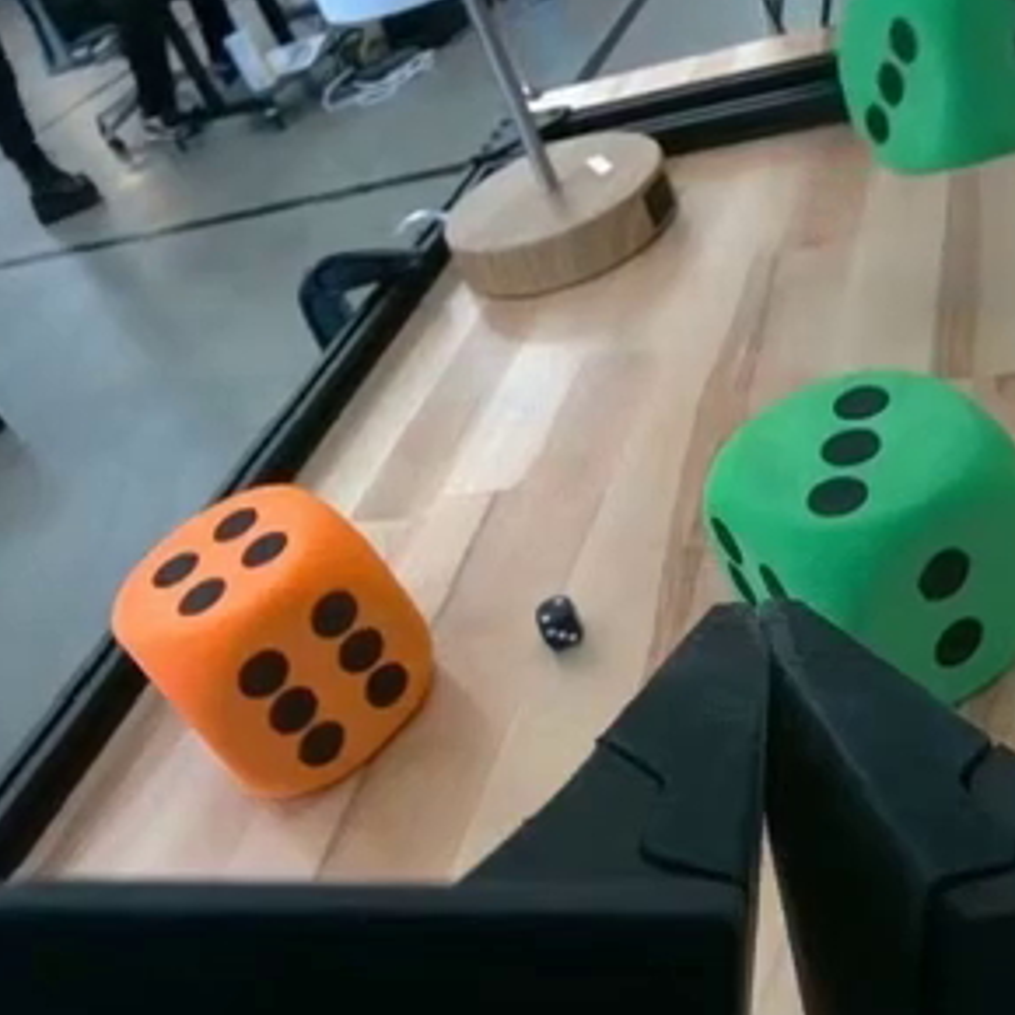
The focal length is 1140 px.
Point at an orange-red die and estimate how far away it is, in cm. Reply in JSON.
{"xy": [271, 628], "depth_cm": 36.3}
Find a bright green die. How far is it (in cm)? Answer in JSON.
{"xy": [876, 516], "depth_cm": 30.2}
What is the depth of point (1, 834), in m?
0.417
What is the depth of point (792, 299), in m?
0.556
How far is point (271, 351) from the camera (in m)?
2.908
